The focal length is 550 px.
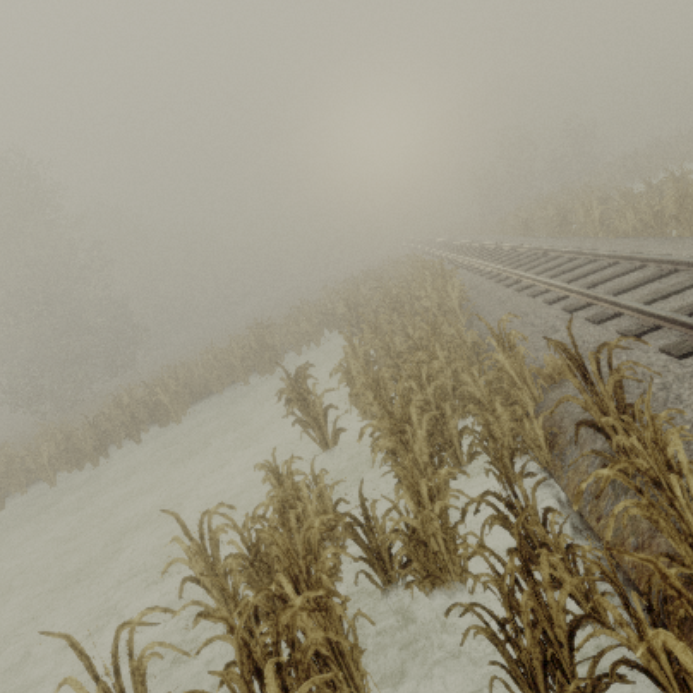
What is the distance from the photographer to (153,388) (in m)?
21.0

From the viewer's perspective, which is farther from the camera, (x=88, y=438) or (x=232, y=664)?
(x=88, y=438)

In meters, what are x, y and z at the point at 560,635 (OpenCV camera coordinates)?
(1.42, 1.92, 4.05)

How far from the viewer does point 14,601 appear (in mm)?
10726

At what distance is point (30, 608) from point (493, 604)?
8.60 meters

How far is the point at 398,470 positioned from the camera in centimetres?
559

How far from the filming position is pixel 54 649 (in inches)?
329

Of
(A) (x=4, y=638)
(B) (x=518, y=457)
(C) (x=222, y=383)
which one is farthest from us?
(C) (x=222, y=383)

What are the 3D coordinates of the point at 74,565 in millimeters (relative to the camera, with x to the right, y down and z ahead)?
(-5482, 4317, 11251)

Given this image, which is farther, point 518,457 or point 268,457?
point 268,457

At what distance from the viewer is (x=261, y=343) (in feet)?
70.7

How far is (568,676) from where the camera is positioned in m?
4.01

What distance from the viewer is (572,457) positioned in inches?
257

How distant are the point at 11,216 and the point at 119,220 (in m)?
26.9

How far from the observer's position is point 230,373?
23.1m

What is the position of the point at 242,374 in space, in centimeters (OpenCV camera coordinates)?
(-412, 101, 2152)

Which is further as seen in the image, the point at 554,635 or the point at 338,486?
the point at 338,486

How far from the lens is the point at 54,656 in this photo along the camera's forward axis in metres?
8.18

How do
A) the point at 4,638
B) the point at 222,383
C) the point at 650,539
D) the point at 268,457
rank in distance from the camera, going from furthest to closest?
the point at 222,383 > the point at 268,457 > the point at 4,638 > the point at 650,539

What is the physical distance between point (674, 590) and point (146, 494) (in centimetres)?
1324
